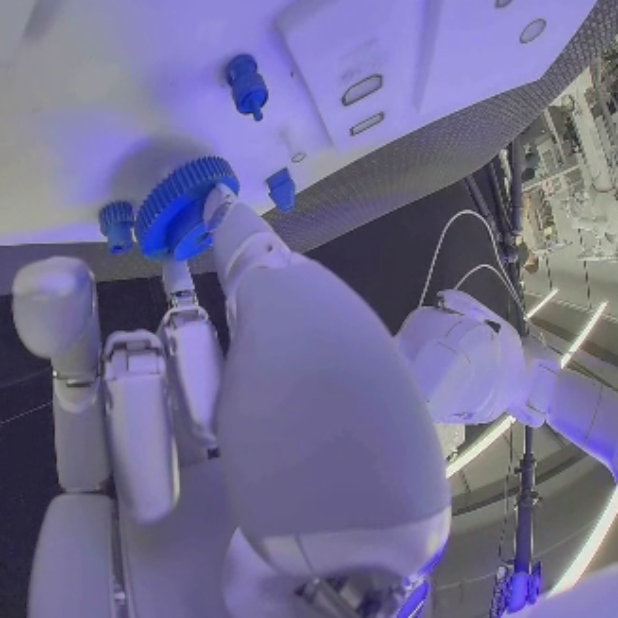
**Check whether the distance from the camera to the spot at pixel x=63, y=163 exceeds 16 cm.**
no

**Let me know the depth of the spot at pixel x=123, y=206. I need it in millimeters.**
It's roughly 117 mm from the lens.

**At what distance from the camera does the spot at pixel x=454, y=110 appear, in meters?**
Its depth is about 0.192 m.

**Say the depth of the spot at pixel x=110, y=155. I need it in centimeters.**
8.2 cm from the camera.

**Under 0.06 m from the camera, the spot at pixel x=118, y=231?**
no

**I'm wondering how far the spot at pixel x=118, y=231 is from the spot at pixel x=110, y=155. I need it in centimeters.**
About 4.5 cm apart.

